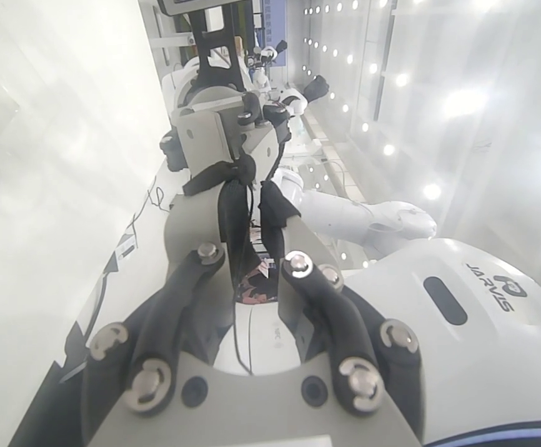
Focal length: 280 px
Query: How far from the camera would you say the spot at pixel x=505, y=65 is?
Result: That's 3.19 m.
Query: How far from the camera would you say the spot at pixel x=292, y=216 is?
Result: That's 0.11 m.
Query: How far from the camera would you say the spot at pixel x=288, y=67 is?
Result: That's 6.22 m.
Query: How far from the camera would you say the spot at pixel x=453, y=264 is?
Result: That's 0.40 m.
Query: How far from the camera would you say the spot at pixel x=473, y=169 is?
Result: That's 3.85 m.
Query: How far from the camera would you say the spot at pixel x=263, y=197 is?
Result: That's 0.12 m.
